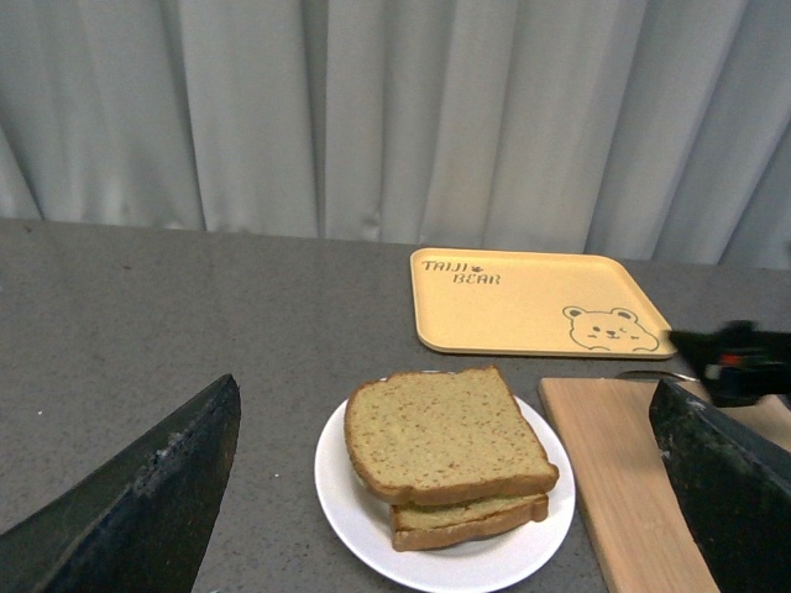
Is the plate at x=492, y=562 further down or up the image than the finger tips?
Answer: The plate at x=492, y=562 is further down in the image.
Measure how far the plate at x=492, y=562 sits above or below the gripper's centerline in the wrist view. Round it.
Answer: 10 inches down.
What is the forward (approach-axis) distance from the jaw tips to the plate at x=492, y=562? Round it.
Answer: About 5 inches along the axis.
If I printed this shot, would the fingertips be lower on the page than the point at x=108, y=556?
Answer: No.
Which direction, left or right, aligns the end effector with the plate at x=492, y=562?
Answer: Hmm, right.
